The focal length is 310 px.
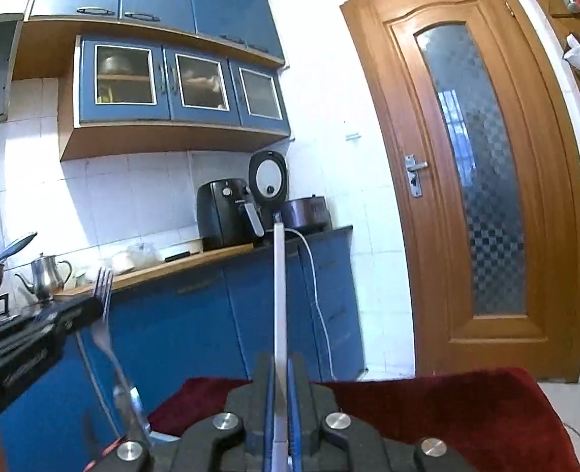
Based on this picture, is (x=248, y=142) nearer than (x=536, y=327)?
No

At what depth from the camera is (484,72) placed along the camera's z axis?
98.3 cm

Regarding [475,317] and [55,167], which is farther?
[475,317]

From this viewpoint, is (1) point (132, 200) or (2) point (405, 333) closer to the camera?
(1) point (132, 200)

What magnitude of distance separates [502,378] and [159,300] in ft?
2.51

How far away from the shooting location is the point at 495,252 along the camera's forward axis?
108.5cm

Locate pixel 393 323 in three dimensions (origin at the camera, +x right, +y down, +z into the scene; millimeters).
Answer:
(514, 419, 1438)

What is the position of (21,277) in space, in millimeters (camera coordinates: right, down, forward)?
(-929, 103, 779)

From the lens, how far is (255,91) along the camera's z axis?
4.773ft

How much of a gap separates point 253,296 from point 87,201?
2.545ft

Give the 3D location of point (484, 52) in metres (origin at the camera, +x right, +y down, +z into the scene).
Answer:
(0.811, -0.808, 0.956)

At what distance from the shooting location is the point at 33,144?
889 mm

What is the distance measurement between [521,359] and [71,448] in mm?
1637

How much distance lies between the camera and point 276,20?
1.55 metres

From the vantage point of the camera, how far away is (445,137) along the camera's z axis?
1.15 meters

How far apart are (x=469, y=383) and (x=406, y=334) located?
1.14 meters

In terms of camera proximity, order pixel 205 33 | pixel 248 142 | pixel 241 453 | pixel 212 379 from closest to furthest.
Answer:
pixel 241 453, pixel 212 379, pixel 205 33, pixel 248 142

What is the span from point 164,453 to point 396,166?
1.39 metres

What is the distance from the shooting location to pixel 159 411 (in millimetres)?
411

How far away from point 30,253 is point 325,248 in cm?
121.2

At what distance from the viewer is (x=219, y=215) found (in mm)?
1190

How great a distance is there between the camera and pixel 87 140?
92.4 centimetres

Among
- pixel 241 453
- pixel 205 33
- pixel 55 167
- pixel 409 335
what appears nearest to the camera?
pixel 241 453
